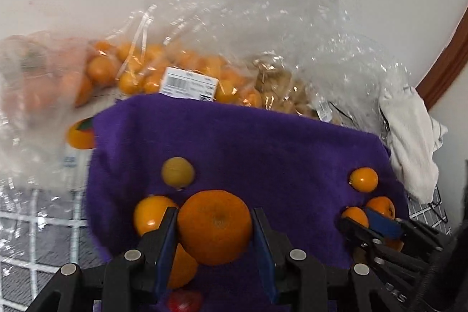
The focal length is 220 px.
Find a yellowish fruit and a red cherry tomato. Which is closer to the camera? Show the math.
Yellowish fruit: at (177, 172), depth ≈ 16.9 cm
Red cherry tomato: at (184, 302), depth ≈ 12.0 cm
Comparison: 12.0 < 16.9
Closer to the camera: red cherry tomato
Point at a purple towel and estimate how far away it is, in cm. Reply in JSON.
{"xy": [253, 152], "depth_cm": 21.9}
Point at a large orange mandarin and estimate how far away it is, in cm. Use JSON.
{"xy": [214, 227], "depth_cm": 9.7}
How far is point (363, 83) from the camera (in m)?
0.300
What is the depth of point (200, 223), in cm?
9.8
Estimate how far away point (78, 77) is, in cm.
16.4
